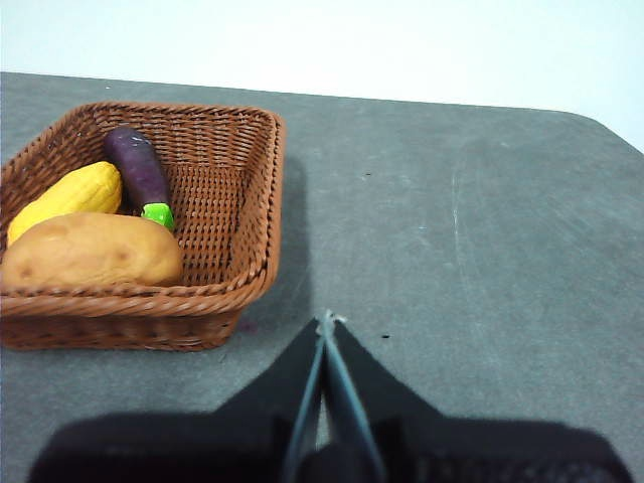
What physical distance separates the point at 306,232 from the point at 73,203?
17.5cm

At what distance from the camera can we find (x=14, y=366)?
25.6 cm

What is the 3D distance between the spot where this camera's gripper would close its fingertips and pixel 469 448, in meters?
0.082

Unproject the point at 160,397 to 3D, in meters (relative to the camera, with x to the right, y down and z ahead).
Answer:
(-0.091, 0.085, 0.246)

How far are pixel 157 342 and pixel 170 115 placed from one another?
251 mm

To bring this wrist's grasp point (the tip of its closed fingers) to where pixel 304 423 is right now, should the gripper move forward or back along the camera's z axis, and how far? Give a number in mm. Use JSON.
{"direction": "back", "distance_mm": 48}

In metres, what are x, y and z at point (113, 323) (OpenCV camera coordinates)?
(-0.114, 0.044, 0.240)

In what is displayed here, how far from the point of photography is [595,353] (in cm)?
29.6

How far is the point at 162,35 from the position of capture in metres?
0.669

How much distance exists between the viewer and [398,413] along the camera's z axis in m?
0.079

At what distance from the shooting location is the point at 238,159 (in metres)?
0.449

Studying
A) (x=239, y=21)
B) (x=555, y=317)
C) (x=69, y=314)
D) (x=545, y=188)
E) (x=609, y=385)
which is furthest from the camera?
(x=239, y=21)

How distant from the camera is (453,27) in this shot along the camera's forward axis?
2.178 ft

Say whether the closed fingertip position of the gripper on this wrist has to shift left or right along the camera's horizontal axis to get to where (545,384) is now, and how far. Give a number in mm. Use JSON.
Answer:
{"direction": "right", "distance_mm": 129}

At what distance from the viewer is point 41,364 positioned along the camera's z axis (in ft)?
0.848

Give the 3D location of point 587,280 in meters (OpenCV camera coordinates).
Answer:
(0.203, 0.032, 0.361)

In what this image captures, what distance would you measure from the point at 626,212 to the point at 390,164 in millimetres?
244

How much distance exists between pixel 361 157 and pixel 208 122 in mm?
180

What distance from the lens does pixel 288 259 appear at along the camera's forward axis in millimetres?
357

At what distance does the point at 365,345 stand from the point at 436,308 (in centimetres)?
6.5

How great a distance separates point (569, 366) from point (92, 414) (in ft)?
0.910

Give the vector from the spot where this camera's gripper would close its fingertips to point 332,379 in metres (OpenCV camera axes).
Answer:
(0.001, 0.006, -0.029)

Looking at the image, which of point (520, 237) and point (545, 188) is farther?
point (545, 188)

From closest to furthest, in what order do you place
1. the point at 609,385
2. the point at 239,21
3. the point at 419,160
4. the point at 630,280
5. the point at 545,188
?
the point at 609,385
the point at 630,280
the point at 545,188
the point at 419,160
the point at 239,21

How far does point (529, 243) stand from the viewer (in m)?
0.401

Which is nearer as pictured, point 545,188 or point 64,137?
point 64,137

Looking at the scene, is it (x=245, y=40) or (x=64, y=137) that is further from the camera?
(x=245, y=40)
